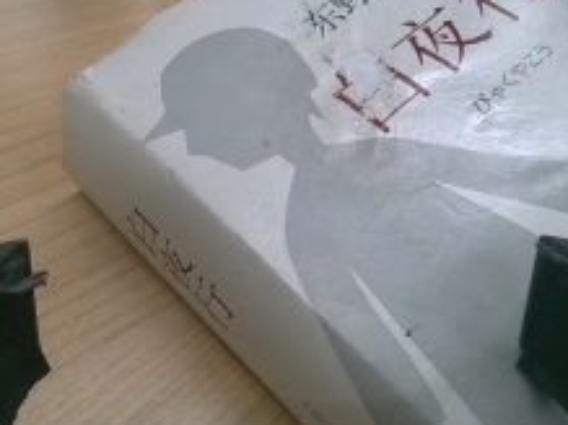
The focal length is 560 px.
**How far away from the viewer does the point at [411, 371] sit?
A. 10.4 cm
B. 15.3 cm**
A

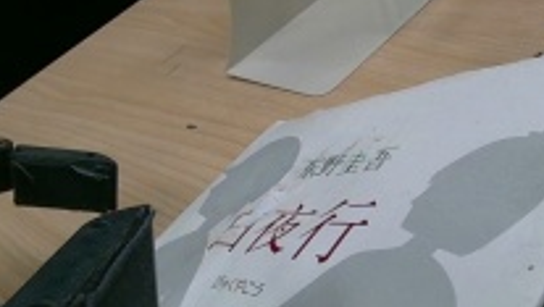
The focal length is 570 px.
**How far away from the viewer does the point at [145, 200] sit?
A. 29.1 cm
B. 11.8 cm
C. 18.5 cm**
A

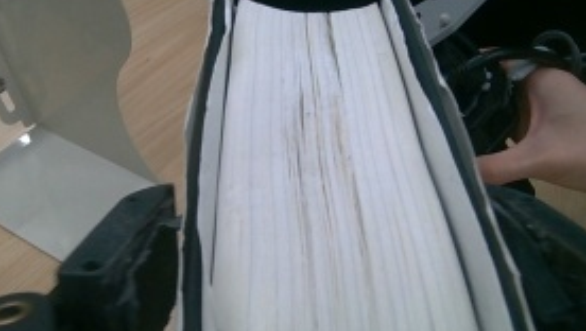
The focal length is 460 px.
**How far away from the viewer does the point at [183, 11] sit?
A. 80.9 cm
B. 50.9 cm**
B

